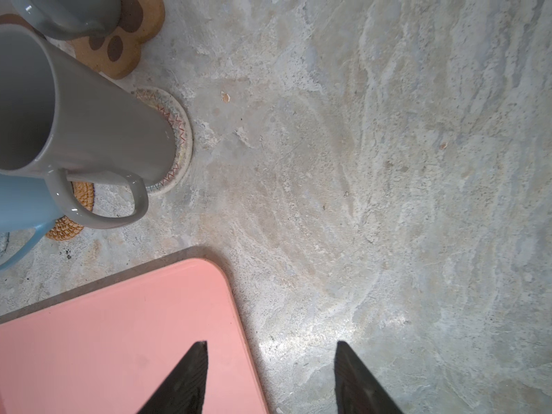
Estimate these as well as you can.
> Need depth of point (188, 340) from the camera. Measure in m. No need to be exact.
It's roughly 0.24 meters from the lens.
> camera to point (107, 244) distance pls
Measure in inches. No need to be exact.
Maybe 10 inches.
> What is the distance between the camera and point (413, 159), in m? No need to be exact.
I'd estimate 0.21 meters.
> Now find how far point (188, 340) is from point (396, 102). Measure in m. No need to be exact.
0.30 meters or so.
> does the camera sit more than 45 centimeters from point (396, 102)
Nope
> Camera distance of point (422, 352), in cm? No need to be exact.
Depth: 21 centimeters.
